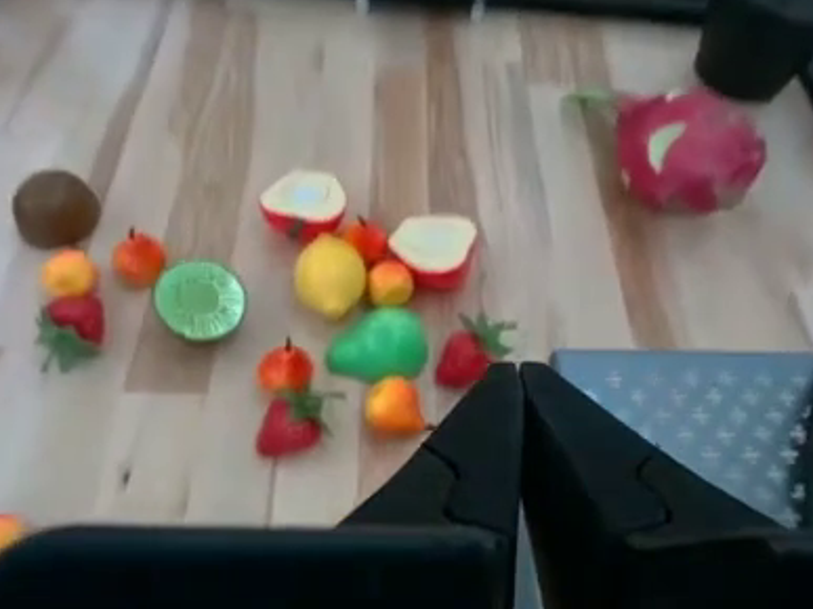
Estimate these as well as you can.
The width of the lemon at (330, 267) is 5 cm.
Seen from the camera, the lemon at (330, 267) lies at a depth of 41 cm.
